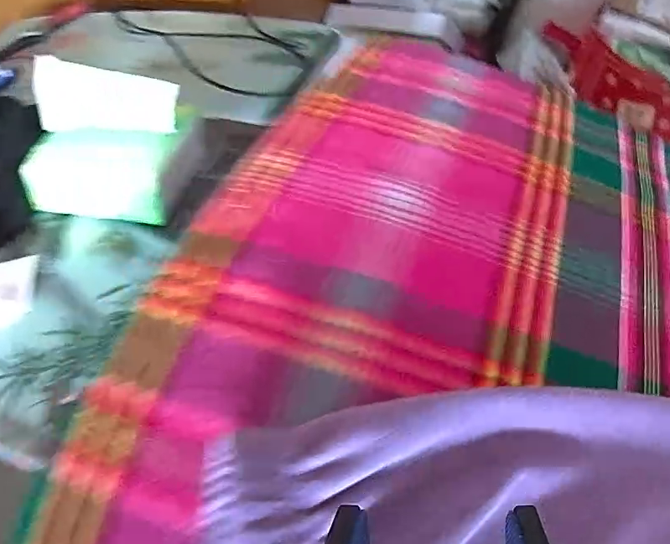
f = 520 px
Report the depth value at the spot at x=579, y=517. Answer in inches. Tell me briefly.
The spot at x=579, y=517 appears at a camera distance of 6.1 inches.
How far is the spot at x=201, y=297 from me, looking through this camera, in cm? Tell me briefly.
The spot at x=201, y=297 has a depth from the camera of 21.8 centimeters.
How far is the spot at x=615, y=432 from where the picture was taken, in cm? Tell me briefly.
The spot at x=615, y=432 sits 17.6 centimeters from the camera.
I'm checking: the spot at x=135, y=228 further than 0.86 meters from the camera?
No.
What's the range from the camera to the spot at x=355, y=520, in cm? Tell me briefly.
In this image, the depth of the spot at x=355, y=520 is roughly 10.1 centimeters.
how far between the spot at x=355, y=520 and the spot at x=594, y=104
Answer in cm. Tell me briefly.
Between the spot at x=355, y=520 and the spot at x=594, y=104, the distance is 101.7 centimeters.
